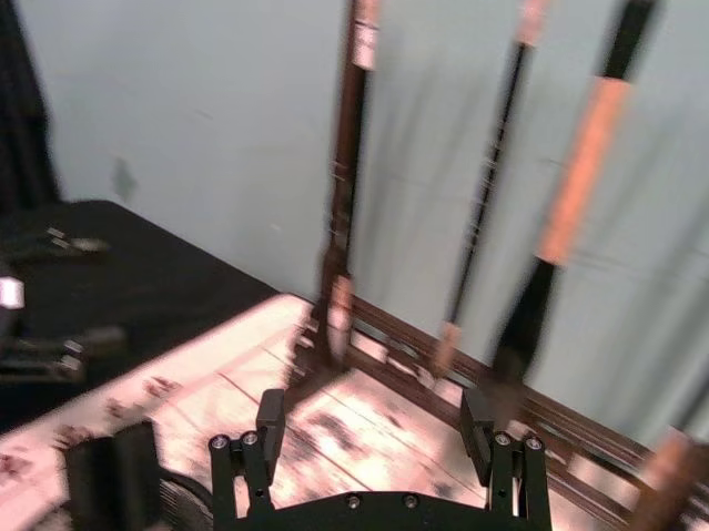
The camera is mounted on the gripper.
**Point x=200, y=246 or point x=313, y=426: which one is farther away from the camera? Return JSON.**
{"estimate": "point x=200, y=246"}

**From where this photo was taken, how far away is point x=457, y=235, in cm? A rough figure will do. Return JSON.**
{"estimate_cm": 39}

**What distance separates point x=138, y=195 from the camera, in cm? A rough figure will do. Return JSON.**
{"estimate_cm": 81}

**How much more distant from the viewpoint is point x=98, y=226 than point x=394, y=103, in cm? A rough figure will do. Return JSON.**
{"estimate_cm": 32}

